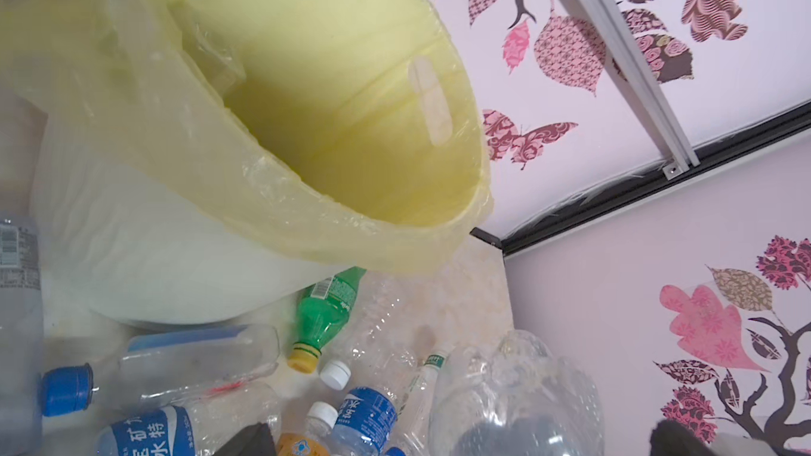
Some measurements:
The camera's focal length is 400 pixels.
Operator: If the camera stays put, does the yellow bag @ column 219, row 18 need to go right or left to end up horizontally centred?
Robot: right
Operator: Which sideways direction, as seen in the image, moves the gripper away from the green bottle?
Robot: right
